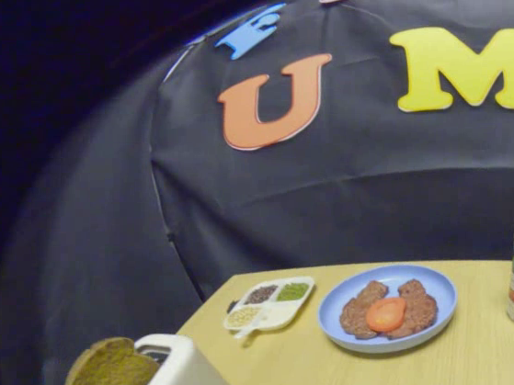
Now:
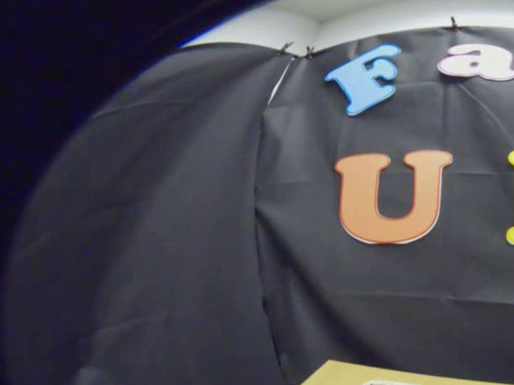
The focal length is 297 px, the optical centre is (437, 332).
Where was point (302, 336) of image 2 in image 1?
[215, 261]
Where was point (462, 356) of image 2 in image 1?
[371, 244]
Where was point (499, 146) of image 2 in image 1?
[381, 35]
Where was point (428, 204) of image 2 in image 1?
[307, 98]
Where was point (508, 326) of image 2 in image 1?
[417, 200]
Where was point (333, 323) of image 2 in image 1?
[236, 238]
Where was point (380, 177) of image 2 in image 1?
[259, 92]
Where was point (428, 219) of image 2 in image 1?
[309, 110]
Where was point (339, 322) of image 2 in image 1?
[240, 234]
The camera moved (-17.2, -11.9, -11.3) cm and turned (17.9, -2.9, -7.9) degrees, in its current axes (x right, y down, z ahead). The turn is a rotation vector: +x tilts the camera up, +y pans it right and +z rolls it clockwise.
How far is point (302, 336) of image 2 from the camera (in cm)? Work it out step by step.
Match in image 1: (215, 261)
Lens distortion: too large to triangulate
Estimated depth ≈ 83.9 cm
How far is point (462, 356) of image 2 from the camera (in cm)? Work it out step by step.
Match in image 1: (371, 244)
Lens distortion: too large to triangulate
Estimated depth ≈ 83.6 cm
